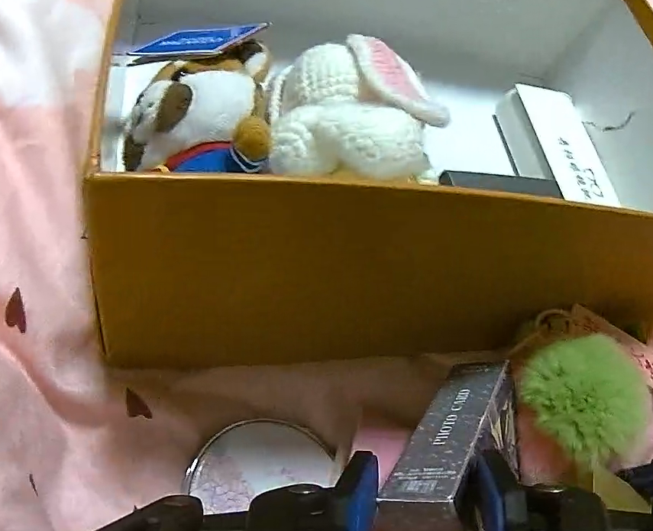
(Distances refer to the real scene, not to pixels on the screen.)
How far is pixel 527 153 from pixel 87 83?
249 millimetres

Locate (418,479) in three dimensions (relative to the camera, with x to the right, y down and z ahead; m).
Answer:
(0.022, 0.052, 0.132)

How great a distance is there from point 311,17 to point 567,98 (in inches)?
7.03

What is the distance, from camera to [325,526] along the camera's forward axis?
0.100 meters

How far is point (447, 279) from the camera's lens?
19.2 cm

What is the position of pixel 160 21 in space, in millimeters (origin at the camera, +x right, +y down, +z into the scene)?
(-104, -146, 311)

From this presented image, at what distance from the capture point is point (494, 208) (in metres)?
0.157

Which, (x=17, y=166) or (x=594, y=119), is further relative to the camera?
(x=594, y=119)

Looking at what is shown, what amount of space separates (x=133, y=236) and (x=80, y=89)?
0.129 metres

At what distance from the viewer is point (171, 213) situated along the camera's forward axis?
0.135 metres

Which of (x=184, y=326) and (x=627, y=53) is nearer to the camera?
(x=184, y=326)

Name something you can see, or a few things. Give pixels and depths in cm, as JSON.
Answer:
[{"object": "brown-and-white plush", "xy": [195, 117], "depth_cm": 20.4}, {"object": "photo card box", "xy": [454, 468], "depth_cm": 13.4}, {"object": "white crochet bunny", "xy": [352, 117], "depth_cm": 20.6}, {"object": "white case", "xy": [553, 140], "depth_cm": 32.5}]

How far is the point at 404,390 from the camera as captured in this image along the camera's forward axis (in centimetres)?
24.4

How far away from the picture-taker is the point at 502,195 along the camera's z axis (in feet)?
0.501

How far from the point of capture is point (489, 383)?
0.603 feet

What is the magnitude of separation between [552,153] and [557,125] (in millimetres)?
31

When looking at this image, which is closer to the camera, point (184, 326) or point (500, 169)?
point (184, 326)

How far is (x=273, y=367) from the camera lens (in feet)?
0.759
